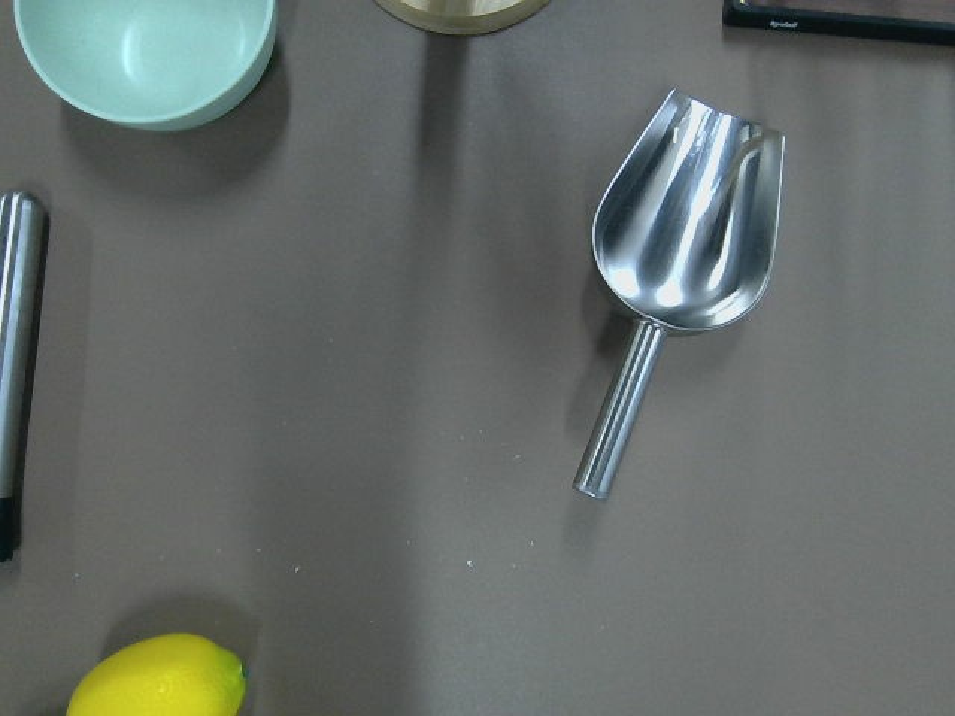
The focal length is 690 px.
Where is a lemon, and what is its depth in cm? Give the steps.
Position in the image: (173, 674)
Edges: (87, 674), (243, 674)
Size in the image = 243 - 87 = 156 px
Actual size ≈ 7.5 cm
Distance = focal length · actual size / size in the image = 690 · 7.5 / 156 = 33.2 cm
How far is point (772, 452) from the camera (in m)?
0.398
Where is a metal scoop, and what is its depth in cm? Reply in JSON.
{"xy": [688, 215], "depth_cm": 38.7}
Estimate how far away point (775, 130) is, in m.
0.392
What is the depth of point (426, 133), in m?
0.409
